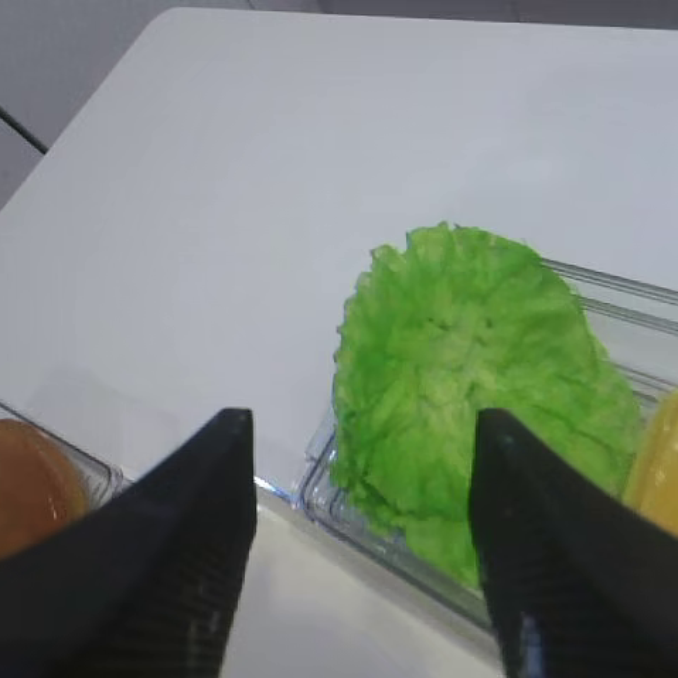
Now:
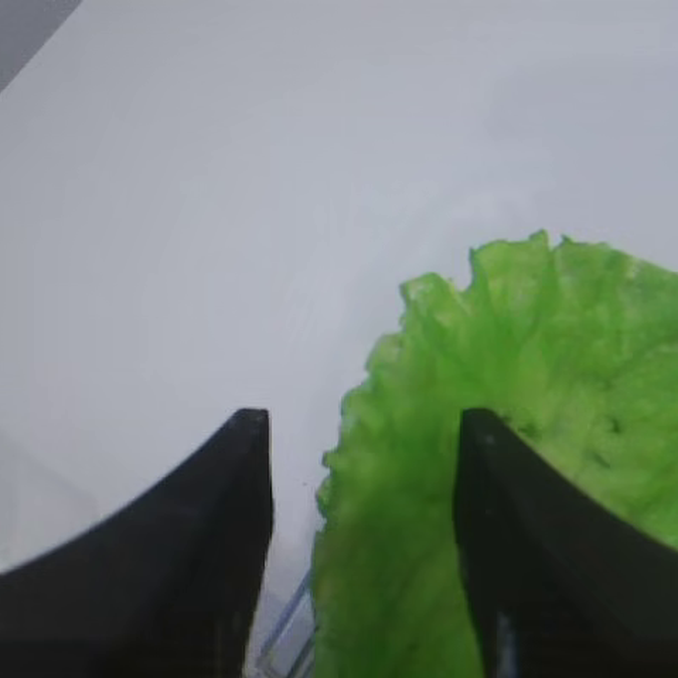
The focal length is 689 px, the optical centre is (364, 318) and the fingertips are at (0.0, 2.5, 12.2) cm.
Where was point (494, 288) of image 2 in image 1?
[420, 251]
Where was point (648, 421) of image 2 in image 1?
[505, 318]
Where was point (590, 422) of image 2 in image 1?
[475, 321]
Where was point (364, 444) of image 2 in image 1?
[355, 323]
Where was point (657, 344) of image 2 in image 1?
[507, 278]
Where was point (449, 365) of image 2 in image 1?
[396, 290]
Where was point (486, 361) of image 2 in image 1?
[416, 289]
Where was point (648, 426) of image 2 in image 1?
[505, 322]
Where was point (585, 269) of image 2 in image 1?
[468, 241]
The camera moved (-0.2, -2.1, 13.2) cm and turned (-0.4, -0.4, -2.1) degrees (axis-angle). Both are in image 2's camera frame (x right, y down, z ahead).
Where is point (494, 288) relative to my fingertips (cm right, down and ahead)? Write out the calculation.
In image 1: (420, 251)
Lens distortion: small
Without the rotation = (420, 251) rotated by (0.4, 0.4, 2.1) degrees = (427, 248)
Parallax in x = 427 - 494 = -67 px
Pixels from centre = 427 - 364 = 63 px
Depth = (focal length * move right - pixels from centre * move ahead) / parallax = (689 * (-0.2) - 63 * 13.2) / (-67) = (-137.8 - 831.6) / (-67) = -969.4 / (-67) = 14.5 cm
Right of the camera = (x - centre x) * depth / focal length = (494 - 364) * 14.5 / 689 = 2.7 cm
Down from the camera = (y - centre y) * depth / focal length = (288 - 318) * 14.5 / 689 = -0.6 cm
Offset = (right, down, depth) - fingertips = (2.7, -0.6, 14.5) - (0.0, 2.5, 12.2) = (2.7, -3.1, 2.3) cm
Would the fingertips close on that exact spot? no
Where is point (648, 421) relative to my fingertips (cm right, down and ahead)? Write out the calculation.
In image 1: (505, 318)
Lens distortion: small
Without the rotation = (505, 318) rotated by (0.4, 0.4, 2.1) degrees = (510, 318)
Parallax in x = 510 - 648 = -138 px
Pixels from centre = 510 - 364 = 146 px
Depth = (focal length * move right - pixels from centre * move ahead) / parallax = (689 * (-0.2) - 146 * 13.2) / (-138) = (-137.8 - 1927.2) / (-138) = -2065 / (-138) = 15.0 cm
Right of the camera = (x - centre x) * depth / focal length = (648 - 364) * 15.0 / 689 = 6.2 cm
Down from the camera = (y - centre y) * depth / focal length = (421 - 318) * 15.0 / 689 = 2.2 cm
Offset = (right, down, depth) - fingertips = (6.2, 2.2, 15.0) - (0.0, 2.5, 12.2) = (6.2, -0.3, 2.8) cm
Would the fingertips close on that exact spot? no
